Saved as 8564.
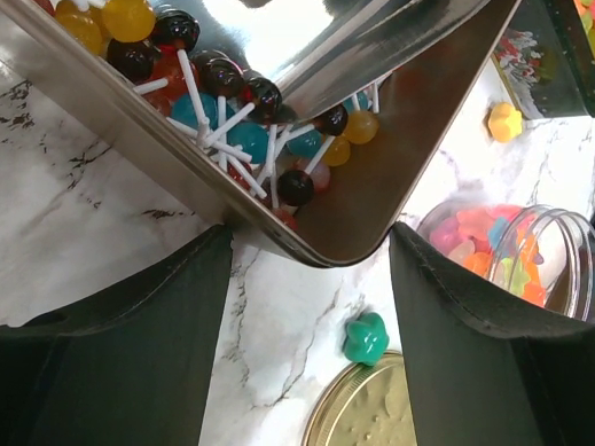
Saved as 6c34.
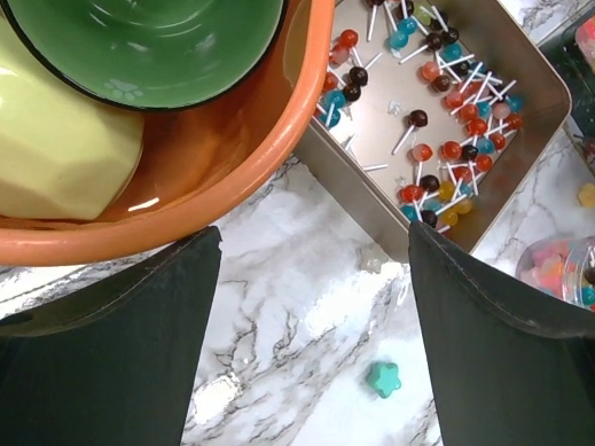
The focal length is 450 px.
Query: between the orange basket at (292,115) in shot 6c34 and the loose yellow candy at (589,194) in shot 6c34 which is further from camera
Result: loose yellow candy
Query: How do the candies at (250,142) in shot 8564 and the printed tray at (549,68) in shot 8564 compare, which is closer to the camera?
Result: candies
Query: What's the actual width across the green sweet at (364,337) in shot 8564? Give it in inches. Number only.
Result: 0.8
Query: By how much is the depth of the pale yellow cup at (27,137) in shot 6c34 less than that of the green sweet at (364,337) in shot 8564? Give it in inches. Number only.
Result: 1.4
